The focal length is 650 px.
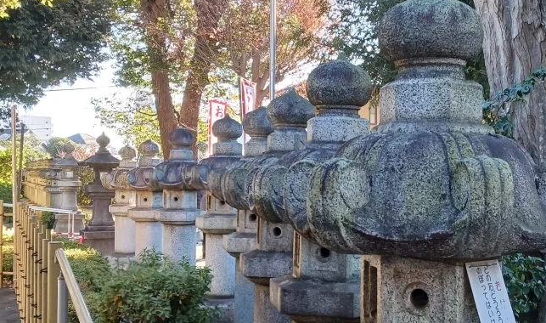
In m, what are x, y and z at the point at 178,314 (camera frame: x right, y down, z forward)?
(-0.66, 1.08, 4.65)

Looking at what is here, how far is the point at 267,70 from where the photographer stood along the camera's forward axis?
59.2ft

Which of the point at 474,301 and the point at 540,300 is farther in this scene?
the point at 540,300

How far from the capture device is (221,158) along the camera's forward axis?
632 centimetres

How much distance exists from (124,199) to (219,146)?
17.5ft

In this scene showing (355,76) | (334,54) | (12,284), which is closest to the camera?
(355,76)

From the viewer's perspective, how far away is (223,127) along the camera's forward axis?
256 inches

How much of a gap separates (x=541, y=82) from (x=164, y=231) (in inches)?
185

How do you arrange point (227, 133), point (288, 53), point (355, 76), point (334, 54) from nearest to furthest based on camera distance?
point (355, 76) < point (227, 133) < point (334, 54) < point (288, 53)

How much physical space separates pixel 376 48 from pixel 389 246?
10355mm

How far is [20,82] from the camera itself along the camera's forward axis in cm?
1869

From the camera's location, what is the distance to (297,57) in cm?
1792

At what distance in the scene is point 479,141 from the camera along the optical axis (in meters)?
1.92

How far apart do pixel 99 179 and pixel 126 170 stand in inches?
111

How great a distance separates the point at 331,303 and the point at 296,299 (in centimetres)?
16

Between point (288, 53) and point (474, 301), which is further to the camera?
point (288, 53)

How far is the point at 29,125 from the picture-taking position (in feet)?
48.5

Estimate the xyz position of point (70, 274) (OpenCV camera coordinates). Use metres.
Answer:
(-0.87, 0.48, 2.86)

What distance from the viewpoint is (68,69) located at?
19055mm

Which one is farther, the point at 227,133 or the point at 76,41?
the point at 76,41

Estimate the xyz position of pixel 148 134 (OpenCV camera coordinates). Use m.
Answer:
(-4.85, -1.04, 25.80)

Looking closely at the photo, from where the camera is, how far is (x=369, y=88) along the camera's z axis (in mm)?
3187

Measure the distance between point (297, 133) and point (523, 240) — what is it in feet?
7.06
